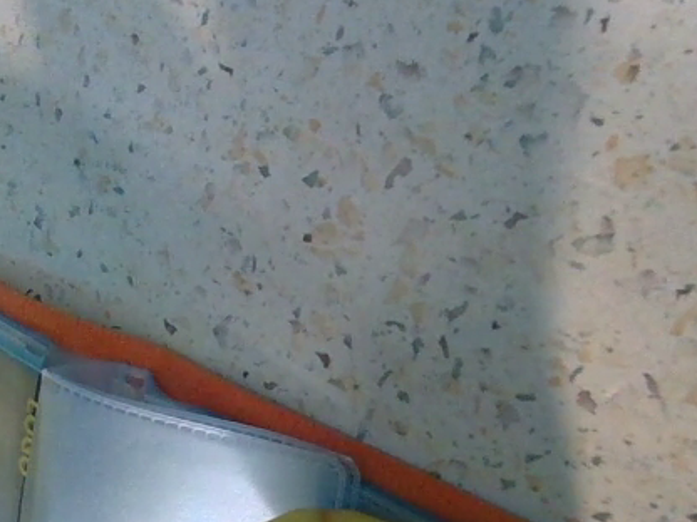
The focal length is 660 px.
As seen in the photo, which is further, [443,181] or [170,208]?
[170,208]

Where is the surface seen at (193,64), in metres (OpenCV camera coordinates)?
(-0.025, -0.032, 0.108)

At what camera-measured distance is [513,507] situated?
0.09m

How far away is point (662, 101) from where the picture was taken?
3.01 inches

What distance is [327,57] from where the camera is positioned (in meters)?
0.10

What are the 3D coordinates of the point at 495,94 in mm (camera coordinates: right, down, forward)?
(18, -21, 85)

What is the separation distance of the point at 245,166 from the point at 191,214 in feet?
0.04

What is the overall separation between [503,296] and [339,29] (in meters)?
0.04

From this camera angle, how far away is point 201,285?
10.9 centimetres

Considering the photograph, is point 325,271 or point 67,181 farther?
point 67,181

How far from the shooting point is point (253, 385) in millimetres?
104

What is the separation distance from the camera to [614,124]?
0.08m

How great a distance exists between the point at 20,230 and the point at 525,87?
0.333 ft

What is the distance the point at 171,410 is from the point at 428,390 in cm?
4.1

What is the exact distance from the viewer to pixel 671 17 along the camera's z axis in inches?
2.99

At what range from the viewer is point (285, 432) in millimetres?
100

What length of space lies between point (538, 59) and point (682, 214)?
2.5cm

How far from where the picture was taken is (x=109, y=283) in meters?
0.12

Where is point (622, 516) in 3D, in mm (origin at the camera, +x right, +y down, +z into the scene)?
(33, 31, 79)

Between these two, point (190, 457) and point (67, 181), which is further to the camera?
point (67, 181)
